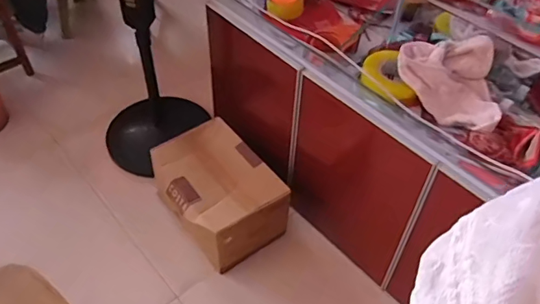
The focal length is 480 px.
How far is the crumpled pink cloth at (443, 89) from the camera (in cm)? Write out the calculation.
Opposite edges: (397, 63), (492, 63)
Real size ≈ 20.9 cm
Size in pixels = 492 - 397 = 95 px
Distance = focal length · real size / size in pixels = 480 · 20.9 / 95 = 105.6 cm
